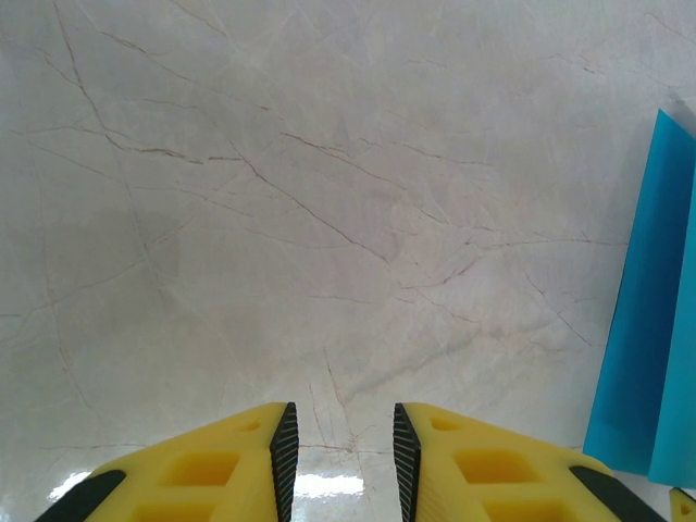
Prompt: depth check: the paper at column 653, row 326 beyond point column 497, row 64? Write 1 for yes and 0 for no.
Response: 1

